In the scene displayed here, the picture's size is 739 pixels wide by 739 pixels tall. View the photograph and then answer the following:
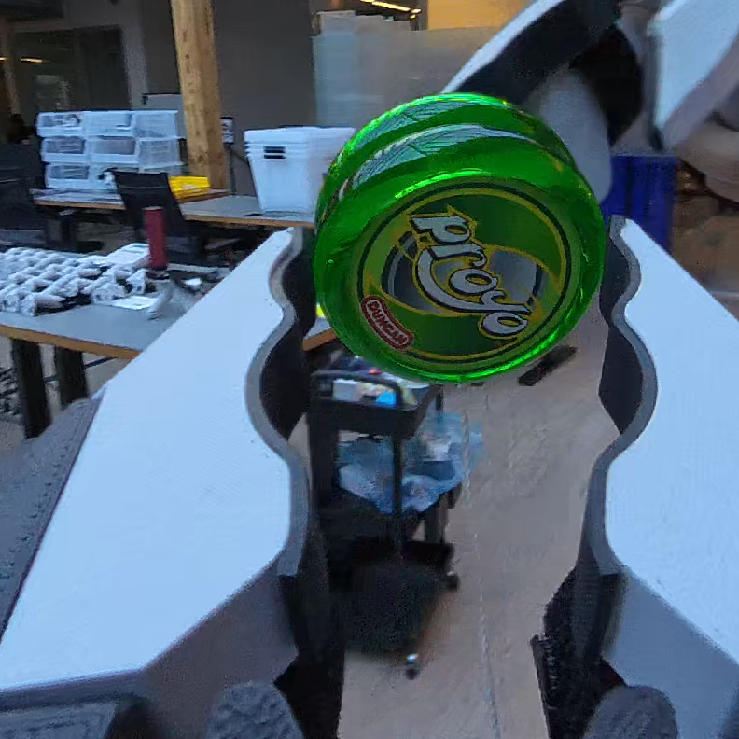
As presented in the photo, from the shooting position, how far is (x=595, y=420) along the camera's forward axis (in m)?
3.067

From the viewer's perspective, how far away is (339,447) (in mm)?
1903

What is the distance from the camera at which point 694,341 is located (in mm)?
96

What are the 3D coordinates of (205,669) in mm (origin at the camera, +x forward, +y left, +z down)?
(71, 13, 26)

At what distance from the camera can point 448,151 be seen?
128 millimetres

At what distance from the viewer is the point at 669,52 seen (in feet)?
0.434

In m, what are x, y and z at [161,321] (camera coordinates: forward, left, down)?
(2.048, 0.520, -0.141)

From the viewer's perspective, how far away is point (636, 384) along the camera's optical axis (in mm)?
94

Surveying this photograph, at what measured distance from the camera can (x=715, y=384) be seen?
0.089 meters

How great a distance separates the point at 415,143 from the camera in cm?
13.4

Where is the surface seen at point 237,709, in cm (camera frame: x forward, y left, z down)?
(6.5, 1.0, 2.7)

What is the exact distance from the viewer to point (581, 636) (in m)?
0.082
